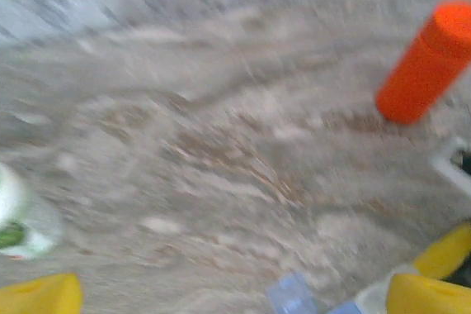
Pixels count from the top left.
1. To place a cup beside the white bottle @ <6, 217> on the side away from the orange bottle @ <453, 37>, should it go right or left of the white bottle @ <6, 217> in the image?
left
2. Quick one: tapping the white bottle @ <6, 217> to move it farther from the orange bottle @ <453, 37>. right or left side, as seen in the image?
right
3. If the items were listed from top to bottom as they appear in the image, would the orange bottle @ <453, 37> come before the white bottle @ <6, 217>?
yes
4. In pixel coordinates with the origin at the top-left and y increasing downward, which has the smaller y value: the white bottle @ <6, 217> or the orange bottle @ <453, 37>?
the orange bottle
